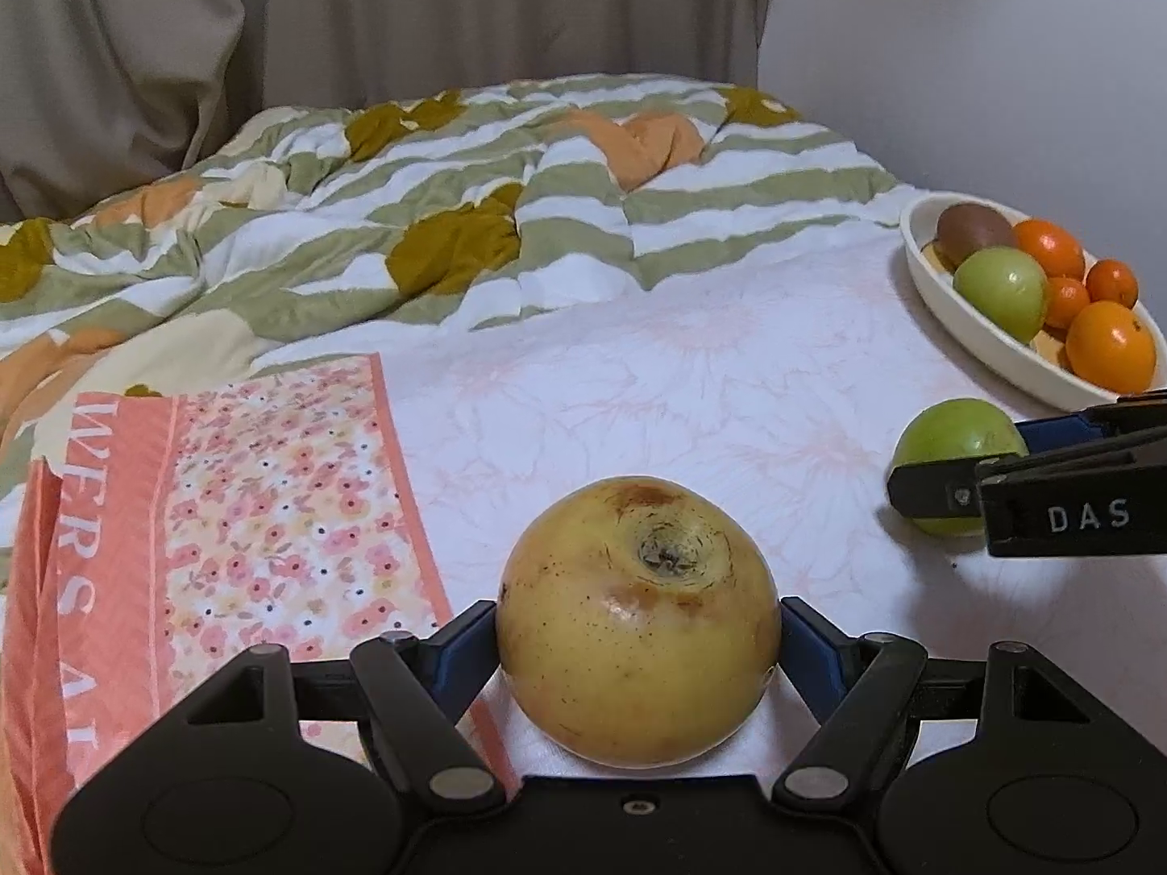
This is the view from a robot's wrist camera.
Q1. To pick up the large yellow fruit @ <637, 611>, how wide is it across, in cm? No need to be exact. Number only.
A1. 6

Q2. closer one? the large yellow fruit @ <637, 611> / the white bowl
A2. large yellow fruit

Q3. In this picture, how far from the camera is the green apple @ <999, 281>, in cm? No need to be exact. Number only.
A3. 25

